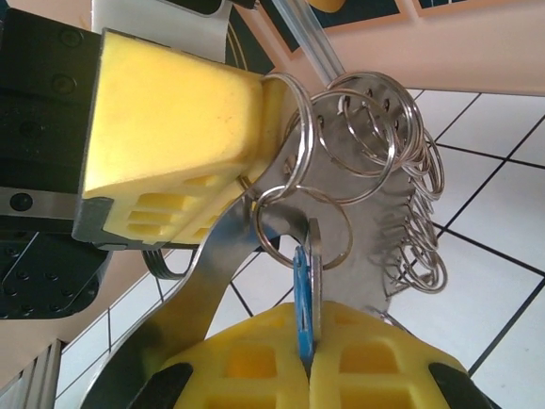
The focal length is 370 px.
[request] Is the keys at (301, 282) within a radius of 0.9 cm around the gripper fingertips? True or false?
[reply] false
